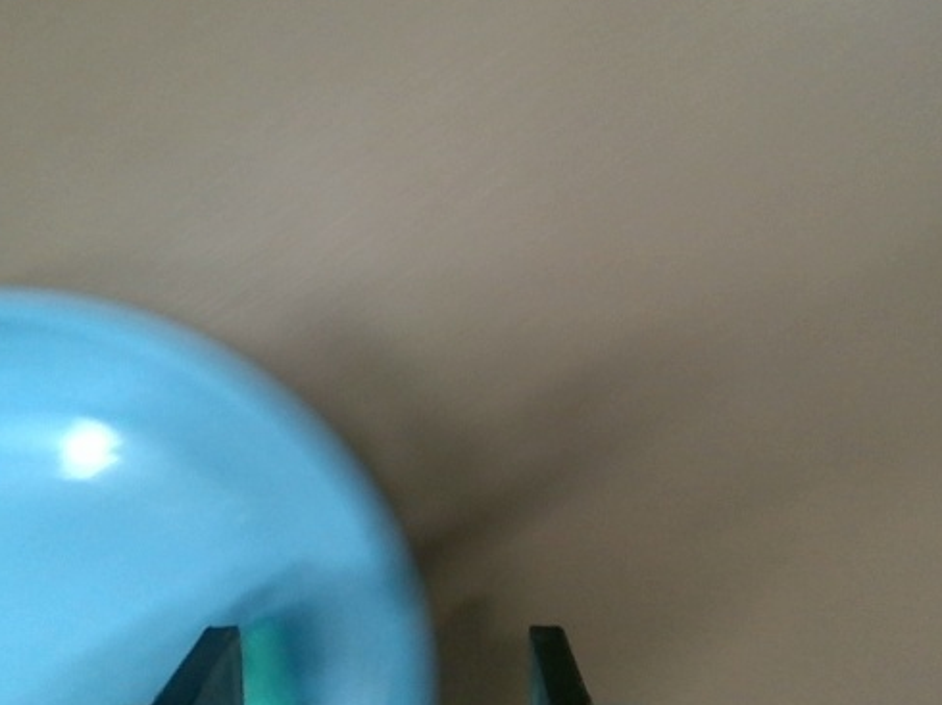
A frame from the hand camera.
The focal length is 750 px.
<question>how much left or right till im lined up with the blue plate at 60,485
a. 8.0 cm to the right b. 8.0 cm to the left</question>
<answer>b. 8.0 cm to the left</answer>
<question>Tell me the distance between the camera and the blue plate at 60,485.
a. 18.1 cm b. 26.4 cm c. 12.4 cm</question>
<answer>a. 18.1 cm</answer>
